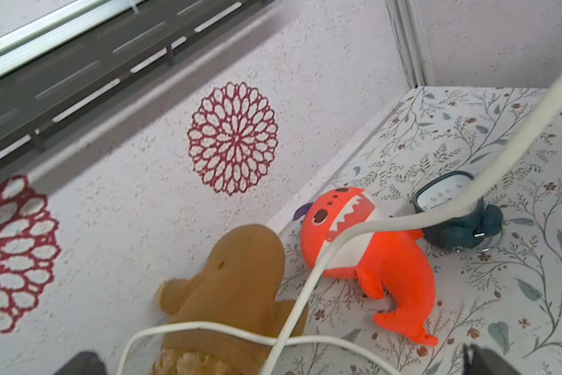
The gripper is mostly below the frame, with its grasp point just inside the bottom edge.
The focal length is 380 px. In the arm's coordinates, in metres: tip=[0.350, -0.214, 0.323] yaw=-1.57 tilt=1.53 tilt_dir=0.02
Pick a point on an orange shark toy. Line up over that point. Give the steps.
Orange shark toy: at (381, 258)
Where the gripper would land: below the picture
Gap right in the picture ~ -0.001 m
Gap up in the picture ~ 0.276 m
Picture right, in the arm's axes = (cos(yaw), sin(yaw)) = (cos(-1.57), sin(-1.57)) = (0.001, -1.000)
Picture up, in the arm's axes = (-sin(yaw), cos(yaw)) = (1.000, 0.001)
Move = gap right * picture right + gap up * picture up = -0.001 * (0.001, -1.000) + 0.276 * (1.000, 0.001) = (0.276, 0.001) m
Goal = tip + move = (0.350, -0.214) + (0.276, 0.001) = (0.626, -0.213) m
Distance to move = sqrt(0.276**2 + 0.001**2) = 0.276 m
Lined up before the move (within 0.02 m)? 0.276 >= 0.02, so no
